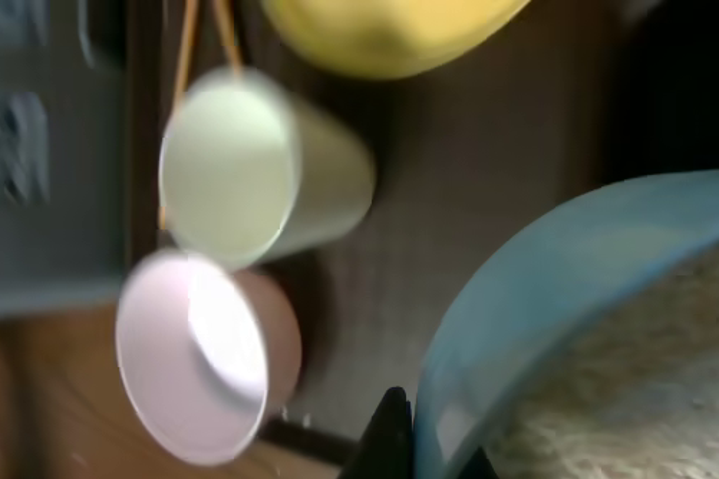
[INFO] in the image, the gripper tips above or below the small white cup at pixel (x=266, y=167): below
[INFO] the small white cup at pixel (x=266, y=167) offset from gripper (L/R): left by 79 millimeters
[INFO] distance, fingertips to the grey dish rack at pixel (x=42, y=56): 336 millimeters
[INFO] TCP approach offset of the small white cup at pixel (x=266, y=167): 171 millimeters
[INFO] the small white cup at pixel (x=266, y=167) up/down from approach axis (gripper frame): up by 12 millimeters
